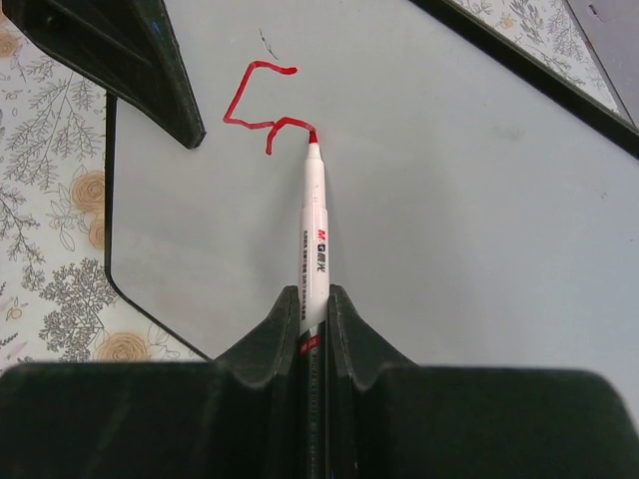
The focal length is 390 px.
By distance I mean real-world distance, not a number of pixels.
Pixel (179, 274) and pixel (4, 211) sit about 193mm from each other.
Comparing pixel (522, 70) with pixel (495, 321), the nearer to the camera is pixel (522, 70).
From the viewpoint of this photo, pixel (25, 357) is 302mm away.
